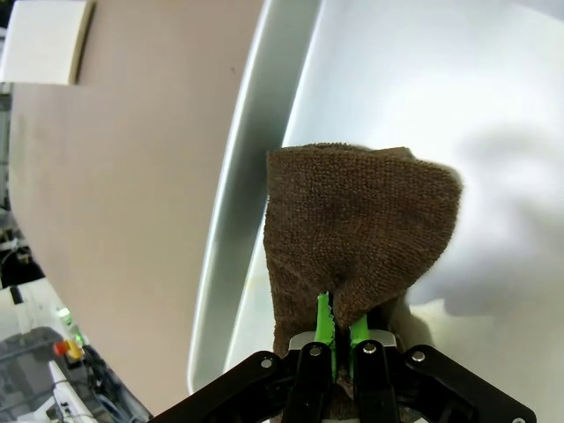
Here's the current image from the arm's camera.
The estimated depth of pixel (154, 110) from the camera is 22.0 cm.
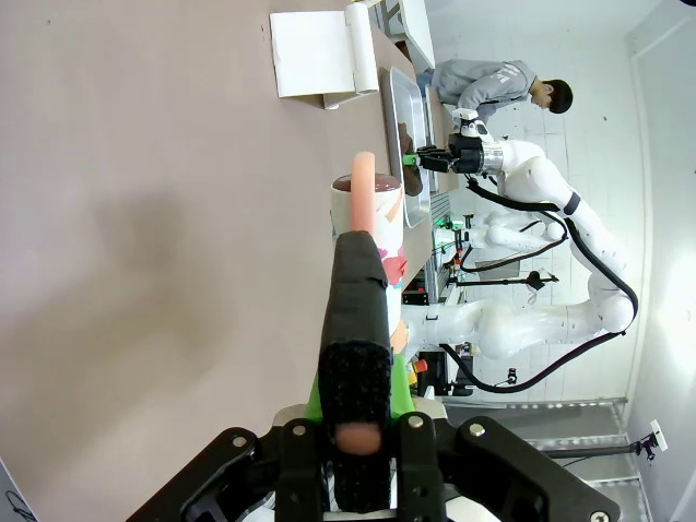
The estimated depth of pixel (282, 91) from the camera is 39.9 cm.
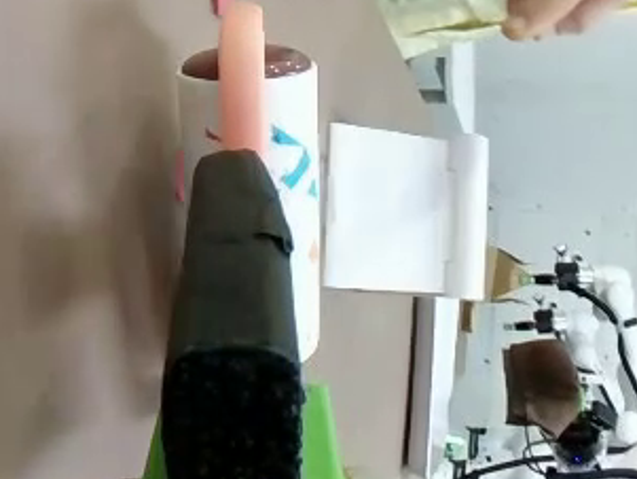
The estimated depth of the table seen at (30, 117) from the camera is 18.3 cm.
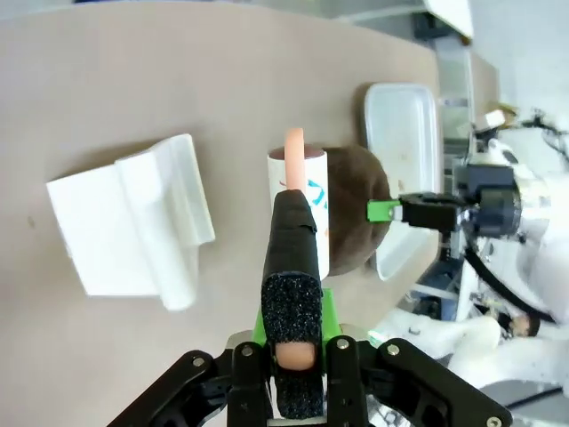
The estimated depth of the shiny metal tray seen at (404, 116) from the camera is 62.7 cm.
